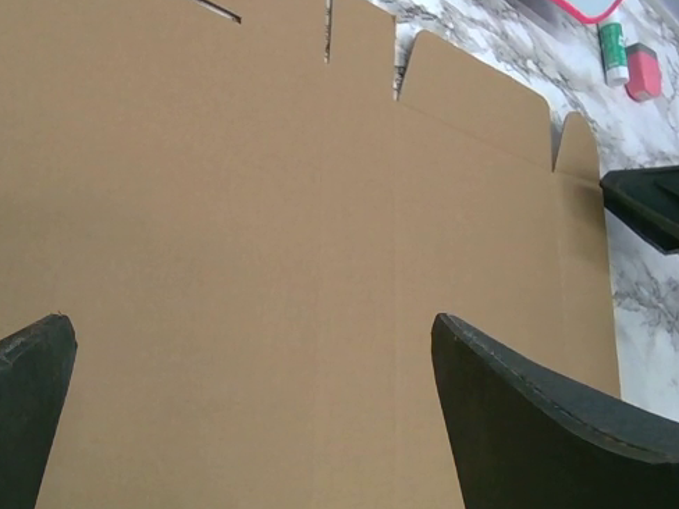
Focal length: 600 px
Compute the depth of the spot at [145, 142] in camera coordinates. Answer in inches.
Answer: 11 inches
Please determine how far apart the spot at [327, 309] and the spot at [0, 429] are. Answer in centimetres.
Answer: 23 centimetres
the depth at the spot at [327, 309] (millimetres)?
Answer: 324 millimetres
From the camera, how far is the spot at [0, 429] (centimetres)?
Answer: 10 centimetres
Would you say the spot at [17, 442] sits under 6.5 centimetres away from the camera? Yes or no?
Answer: No
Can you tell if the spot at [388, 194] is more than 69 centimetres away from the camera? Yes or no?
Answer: No
